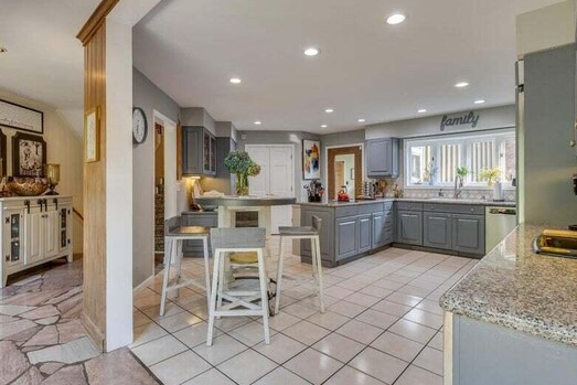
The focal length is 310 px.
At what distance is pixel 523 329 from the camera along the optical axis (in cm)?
74

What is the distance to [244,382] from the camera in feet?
5.99

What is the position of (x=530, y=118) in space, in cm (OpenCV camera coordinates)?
(169, -52, 217)

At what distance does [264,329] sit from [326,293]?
1075 millimetres

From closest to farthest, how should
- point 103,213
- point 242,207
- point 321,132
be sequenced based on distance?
point 103,213
point 242,207
point 321,132

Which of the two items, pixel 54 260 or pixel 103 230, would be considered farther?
pixel 54 260

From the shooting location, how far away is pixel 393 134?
6093 millimetres

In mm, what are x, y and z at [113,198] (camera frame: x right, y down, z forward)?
(-1230, 37, 2123)

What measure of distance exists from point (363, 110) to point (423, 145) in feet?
5.49

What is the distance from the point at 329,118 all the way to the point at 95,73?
14.1 feet

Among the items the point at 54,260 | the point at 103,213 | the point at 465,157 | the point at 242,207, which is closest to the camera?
the point at 103,213

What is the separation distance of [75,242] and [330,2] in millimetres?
5403

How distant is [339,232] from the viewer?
14.2ft

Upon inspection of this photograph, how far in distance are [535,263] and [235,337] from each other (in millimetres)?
1975

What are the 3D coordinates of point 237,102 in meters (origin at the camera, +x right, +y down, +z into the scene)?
(-0.77, -1.38, 4.62)

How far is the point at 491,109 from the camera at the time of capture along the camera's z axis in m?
5.02

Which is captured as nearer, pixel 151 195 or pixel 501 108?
pixel 151 195

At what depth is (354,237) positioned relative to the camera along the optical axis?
4611 millimetres

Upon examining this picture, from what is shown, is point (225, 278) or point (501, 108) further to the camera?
point (501, 108)

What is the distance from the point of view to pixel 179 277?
3125mm

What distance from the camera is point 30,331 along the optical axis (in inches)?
95.7

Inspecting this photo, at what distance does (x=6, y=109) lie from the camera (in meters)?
3.87

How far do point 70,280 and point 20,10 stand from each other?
9.70 feet
